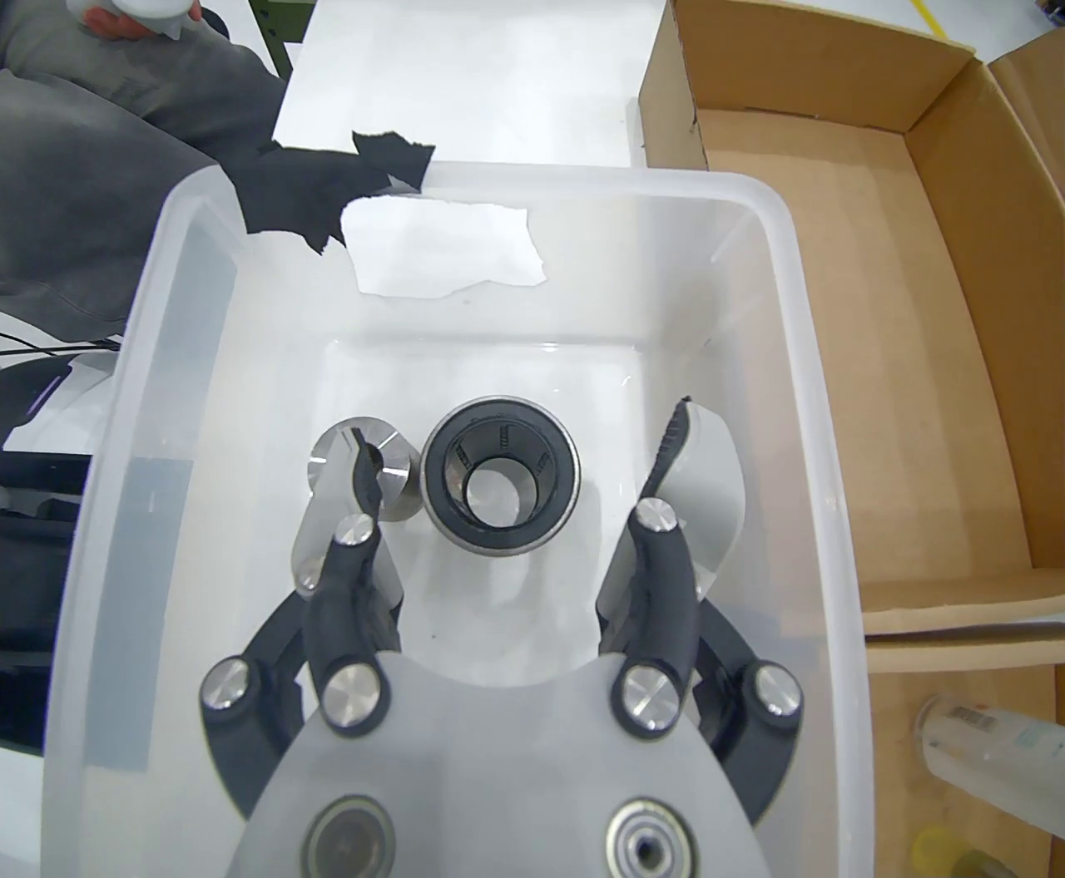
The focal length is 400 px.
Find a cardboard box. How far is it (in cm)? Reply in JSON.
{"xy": [915, 163], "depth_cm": 25.2}
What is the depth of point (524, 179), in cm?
12.3
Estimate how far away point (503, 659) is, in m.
0.178
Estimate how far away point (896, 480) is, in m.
0.196
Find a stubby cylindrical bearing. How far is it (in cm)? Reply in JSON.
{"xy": [501, 465], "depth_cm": 19.7}
